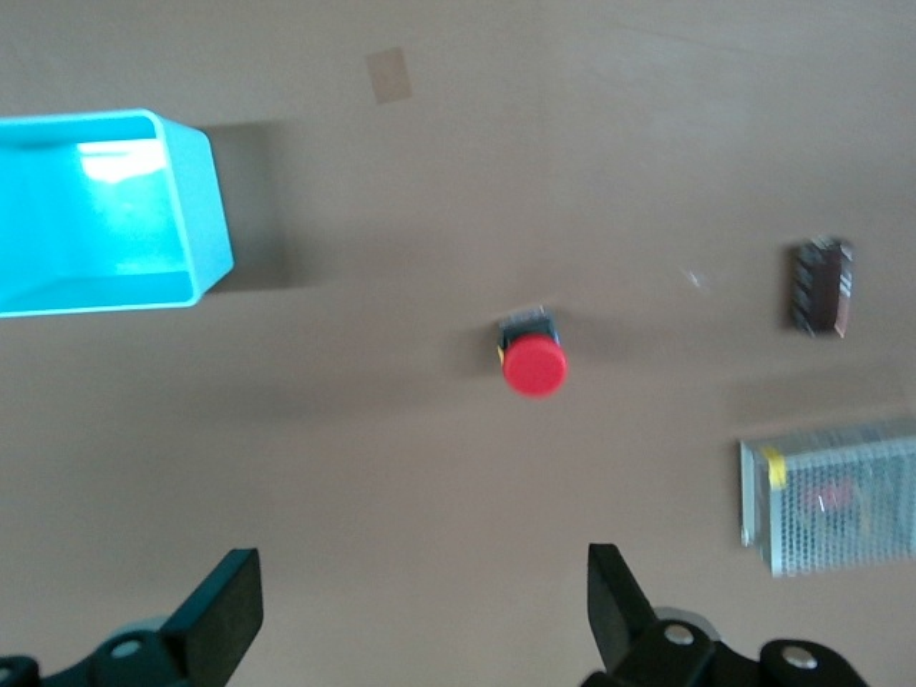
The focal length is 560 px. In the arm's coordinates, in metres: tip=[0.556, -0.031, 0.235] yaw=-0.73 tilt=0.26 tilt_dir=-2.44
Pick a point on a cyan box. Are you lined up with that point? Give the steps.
Cyan box: at (86, 291)
Spot straight below the gripper: (460, 319)
Offset right in the picture ≈ -0.244 m
Offset up in the picture ≈ 0.031 m
Picture right, in the arm's axes = (cos(yaw), sin(yaw)) = (cos(-0.73), sin(-0.73)) = (0.745, -0.667)
Picture up, in the arm's axes = (-sin(yaw), cos(yaw)) = (0.667, 0.745)
Move = offset right × picture right + offset up × picture up = -0.244 × (0.745, -0.667) + 0.031 × (0.667, 0.745) = (-0.161, 0.186) m
New position = tip + move = (0.556, -0.031) + (-0.161, 0.186) = (0.395, 0.155) m
Length of the move = √((-0.161)² + 0.186²) = 0.246 m
Lined up (within 0.02 m)? 0.246 ≥ 0.02, so no
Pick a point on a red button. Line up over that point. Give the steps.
Red button: at (534, 368)
Spot straight below the gripper: (460, 319)
Offset right in the picture ≈ 0.047 m
Offset up in the picture ≈ -0.010 m
Picture right, in the arm's axes = (cos(yaw), sin(yaw)) = (cos(-0.73), sin(-0.73)) = (0.745, -0.667)
Picture up, in the arm's axes = (-sin(yaw), cos(yaw)) = (0.667, 0.745)
Move = offset right × picture right + offset up × picture up = 0.047 × (0.745, -0.667) + (-0.010) × (0.667, 0.745) = (0.028, -0.039) m
New position = tip + move = (0.556, -0.031) + (0.028, -0.039) = (0.584, -0.070) m
Length of the move = √(0.028² + (-0.039)²) = 0.048 m
Lined up before the move (within 0.02 m)? 0.048 ≥ 0.02, so no
